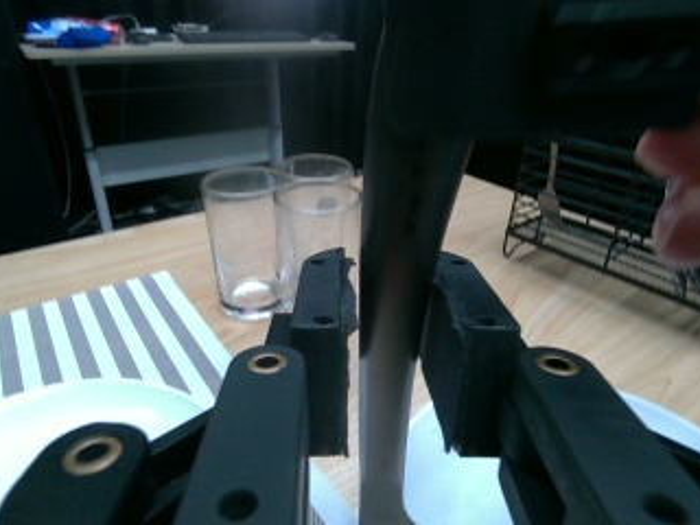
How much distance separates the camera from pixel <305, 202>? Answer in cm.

37.2 centimetres

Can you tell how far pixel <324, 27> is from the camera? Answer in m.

1.944 metres

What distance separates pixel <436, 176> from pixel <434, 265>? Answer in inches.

0.8 inches

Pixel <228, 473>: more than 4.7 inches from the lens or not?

No

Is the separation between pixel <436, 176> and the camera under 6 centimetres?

No

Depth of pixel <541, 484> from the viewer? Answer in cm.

6.9 centimetres

